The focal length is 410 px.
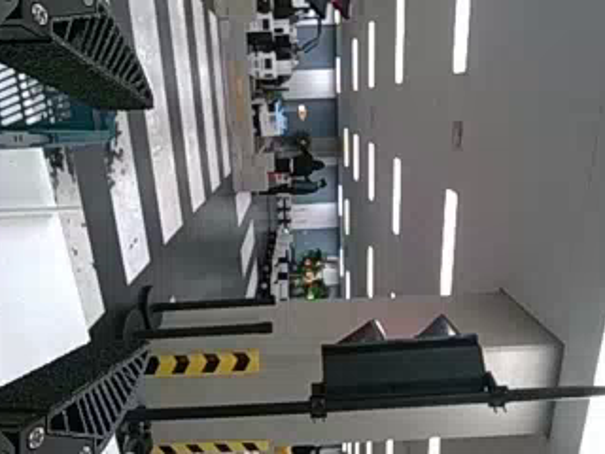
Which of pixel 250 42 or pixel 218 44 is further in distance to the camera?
pixel 250 42

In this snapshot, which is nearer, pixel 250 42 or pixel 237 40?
pixel 237 40

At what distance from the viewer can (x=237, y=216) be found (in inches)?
269.70

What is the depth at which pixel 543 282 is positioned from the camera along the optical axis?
270.1 cm

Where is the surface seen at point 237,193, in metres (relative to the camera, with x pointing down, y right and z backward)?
(-0.560, -1.102, -6.944)

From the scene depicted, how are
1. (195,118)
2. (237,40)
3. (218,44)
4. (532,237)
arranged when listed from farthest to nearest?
(237,40)
(218,44)
(195,118)
(532,237)

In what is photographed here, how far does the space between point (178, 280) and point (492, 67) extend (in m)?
3.154

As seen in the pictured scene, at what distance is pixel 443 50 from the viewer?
4350 mm

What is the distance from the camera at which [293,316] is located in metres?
3.034

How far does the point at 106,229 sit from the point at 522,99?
284.7cm

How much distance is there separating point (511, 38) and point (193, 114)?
9.789ft

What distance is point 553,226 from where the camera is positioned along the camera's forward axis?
8.402 ft

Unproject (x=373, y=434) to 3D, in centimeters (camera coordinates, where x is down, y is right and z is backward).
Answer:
(134.9, 46.0, -265.9)

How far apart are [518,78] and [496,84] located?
0.345 m

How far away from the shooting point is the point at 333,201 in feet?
41.592

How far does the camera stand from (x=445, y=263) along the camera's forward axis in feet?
14.628

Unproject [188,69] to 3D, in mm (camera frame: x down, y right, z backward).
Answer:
(-1604, -1161, -4144)

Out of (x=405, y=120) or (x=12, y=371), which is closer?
(x=12, y=371)

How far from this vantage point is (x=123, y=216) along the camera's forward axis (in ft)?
8.375

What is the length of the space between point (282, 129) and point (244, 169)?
3.114m

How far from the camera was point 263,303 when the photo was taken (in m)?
2.894

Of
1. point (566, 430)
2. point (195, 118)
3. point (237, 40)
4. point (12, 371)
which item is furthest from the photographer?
point (237, 40)

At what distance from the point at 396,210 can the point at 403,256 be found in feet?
2.535
